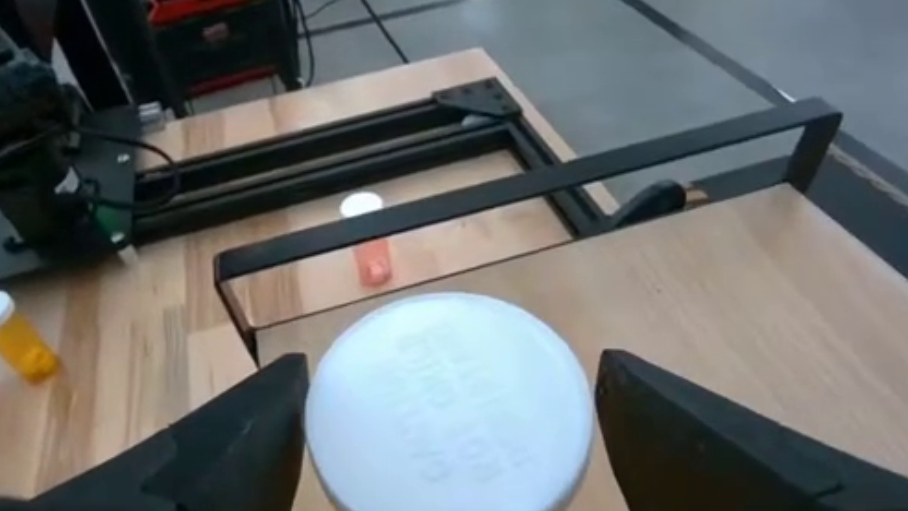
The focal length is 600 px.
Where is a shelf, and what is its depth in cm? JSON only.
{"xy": [763, 292], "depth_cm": 18.1}
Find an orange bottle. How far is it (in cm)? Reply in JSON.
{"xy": [451, 438], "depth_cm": 8.9}
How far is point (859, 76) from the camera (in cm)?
205.3
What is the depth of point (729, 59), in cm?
221.4
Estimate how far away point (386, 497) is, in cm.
8.4
